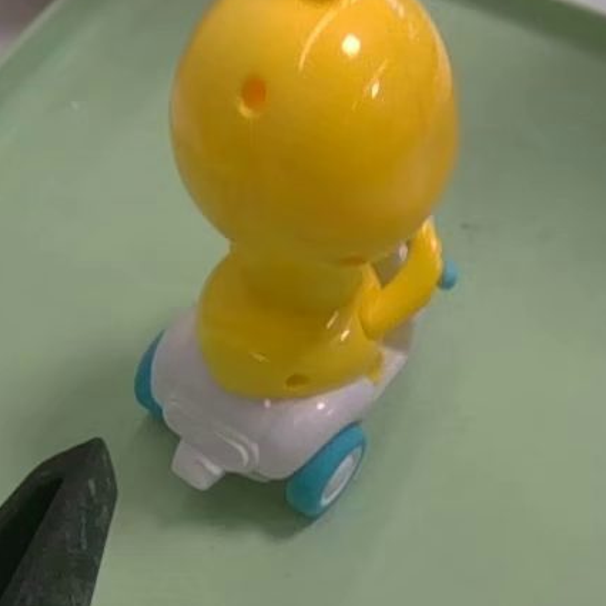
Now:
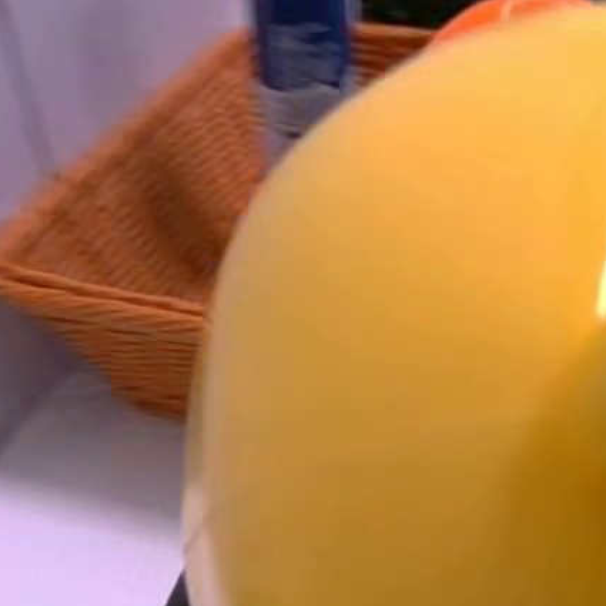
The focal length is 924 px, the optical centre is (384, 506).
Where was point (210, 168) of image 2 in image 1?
out of view
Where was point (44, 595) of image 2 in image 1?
out of view
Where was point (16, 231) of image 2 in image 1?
out of view
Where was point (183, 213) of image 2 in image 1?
out of view
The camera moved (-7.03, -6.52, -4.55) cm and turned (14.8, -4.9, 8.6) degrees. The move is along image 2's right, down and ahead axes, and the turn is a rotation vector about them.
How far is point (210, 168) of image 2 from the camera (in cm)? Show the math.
Match in image 1: out of view, so can't triangulate
Depth ~ 51.3 cm
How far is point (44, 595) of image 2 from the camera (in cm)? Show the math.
Match in image 1: out of view, so can't triangulate
Depth ~ 37.4 cm
